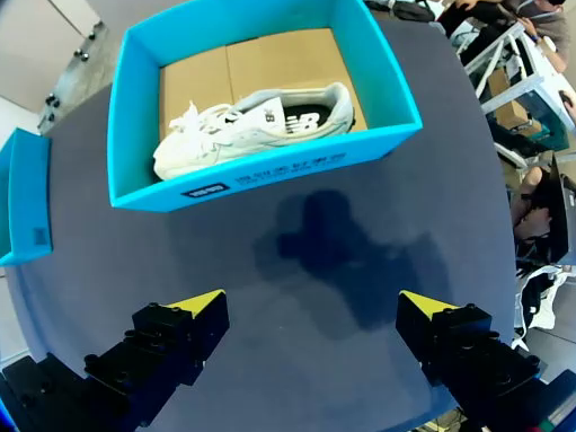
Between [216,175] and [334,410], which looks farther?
[334,410]

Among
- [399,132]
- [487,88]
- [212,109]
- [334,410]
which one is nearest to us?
[399,132]

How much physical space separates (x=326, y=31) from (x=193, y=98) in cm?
28.8

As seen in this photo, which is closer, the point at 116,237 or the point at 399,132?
the point at 399,132

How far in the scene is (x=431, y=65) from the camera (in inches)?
14.42

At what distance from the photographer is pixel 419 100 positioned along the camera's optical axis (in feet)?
1.196

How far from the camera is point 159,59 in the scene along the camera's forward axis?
334mm

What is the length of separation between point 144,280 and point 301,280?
11.05 inches

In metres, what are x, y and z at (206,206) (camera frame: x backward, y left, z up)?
(-0.363, 0.129, 0.014)

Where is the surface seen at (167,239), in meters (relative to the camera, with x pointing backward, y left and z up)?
(-0.362, 0.204, -0.040)

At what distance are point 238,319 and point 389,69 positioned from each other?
42.7 centimetres

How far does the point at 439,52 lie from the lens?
36.7 centimetres

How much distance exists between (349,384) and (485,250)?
0.377 m

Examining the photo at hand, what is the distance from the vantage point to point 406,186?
36.0cm

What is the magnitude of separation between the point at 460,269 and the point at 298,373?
359 millimetres

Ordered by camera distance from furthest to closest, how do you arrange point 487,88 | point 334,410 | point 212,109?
point 487,88
point 334,410
point 212,109

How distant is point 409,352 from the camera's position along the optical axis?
1.160ft

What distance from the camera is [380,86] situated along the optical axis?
0.894 feet

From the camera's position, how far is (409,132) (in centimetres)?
22.9

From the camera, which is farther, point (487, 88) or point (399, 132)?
point (487, 88)

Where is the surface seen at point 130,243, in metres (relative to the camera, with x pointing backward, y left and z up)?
(-0.363, 0.290, -0.051)

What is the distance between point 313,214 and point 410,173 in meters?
0.183

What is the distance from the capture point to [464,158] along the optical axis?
360 millimetres
